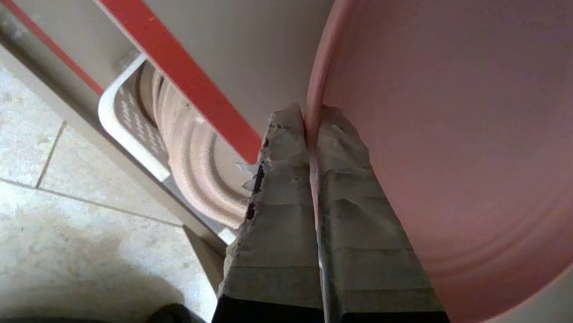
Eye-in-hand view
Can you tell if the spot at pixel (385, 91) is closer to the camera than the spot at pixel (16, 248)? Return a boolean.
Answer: True
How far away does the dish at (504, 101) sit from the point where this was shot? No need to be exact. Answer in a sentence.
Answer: The distance from the camera to the dish at (504, 101) comes out to 20 cm.
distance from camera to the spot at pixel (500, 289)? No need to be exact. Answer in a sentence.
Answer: By my estimate, the spot at pixel (500, 289) is 20 cm from the camera.
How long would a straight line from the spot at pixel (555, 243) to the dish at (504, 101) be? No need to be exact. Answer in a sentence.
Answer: The segment joining the spot at pixel (555, 243) and the dish at (504, 101) has a length of 7 cm.
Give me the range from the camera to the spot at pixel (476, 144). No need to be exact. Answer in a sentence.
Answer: The distance from the camera to the spot at pixel (476, 144) comes out to 20 cm.
